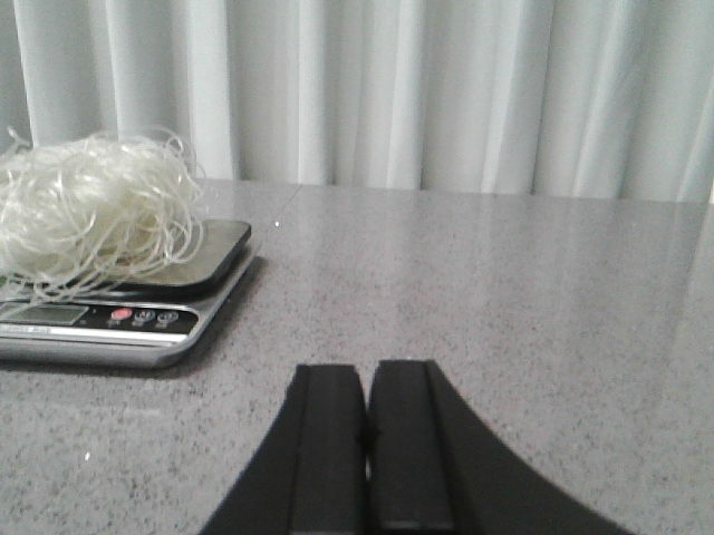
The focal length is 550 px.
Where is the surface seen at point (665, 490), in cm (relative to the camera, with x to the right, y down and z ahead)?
(13.9, 10.5, 24.6)

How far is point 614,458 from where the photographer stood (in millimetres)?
266

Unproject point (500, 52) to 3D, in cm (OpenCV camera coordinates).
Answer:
(19.5, -26.8, 73.4)

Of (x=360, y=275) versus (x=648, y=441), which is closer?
(x=648, y=441)

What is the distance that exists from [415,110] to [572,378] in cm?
51.3

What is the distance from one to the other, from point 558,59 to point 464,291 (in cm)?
45.2

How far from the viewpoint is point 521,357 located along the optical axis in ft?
1.155

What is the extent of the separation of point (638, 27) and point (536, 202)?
25.0 cm

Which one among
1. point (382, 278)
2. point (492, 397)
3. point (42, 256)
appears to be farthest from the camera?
point (382, 278)

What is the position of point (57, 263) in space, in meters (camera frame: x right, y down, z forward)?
(-0.195, 0.006, 0.366)

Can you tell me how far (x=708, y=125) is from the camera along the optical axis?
29.42 inches

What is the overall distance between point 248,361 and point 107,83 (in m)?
0.626

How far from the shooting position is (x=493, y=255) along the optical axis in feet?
1.751

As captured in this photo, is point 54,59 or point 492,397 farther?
point 54,59

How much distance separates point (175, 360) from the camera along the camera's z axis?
324mm

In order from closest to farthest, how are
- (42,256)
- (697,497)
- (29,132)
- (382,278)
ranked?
(697,497)
(42,256)
(382,278)
(29,132)

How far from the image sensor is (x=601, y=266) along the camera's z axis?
51.2cm

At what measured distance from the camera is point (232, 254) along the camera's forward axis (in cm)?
41.6

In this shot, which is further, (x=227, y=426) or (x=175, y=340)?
(x=175, y=340)

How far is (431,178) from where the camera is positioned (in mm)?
812

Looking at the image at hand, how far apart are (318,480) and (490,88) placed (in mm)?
764

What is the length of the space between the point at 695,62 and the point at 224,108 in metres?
0.635

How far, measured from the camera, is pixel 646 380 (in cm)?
33.1
